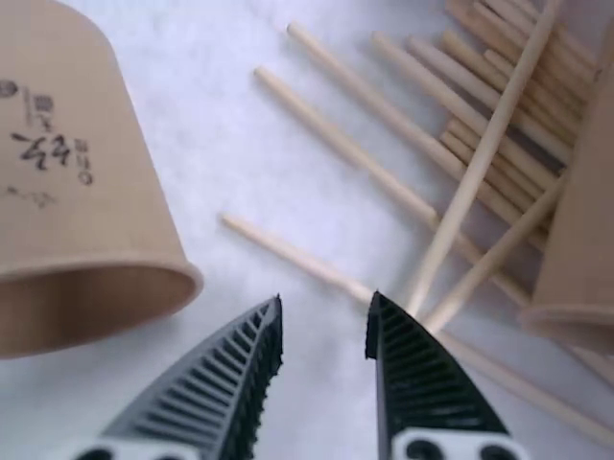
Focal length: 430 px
| sensor-to-paper cup at <67, 219> distance | 8 cm |
| the chopsticks at <484, 134> → the paper cup at <67, 219> length | 13 cm |
| the point at <566, 438> distance to camera | 13 cm |
| depth reading for the point at <73, 193> | 9 cm |
| Euclidean the point at <510, 313>–the point at <566, 438> | 4 cm |
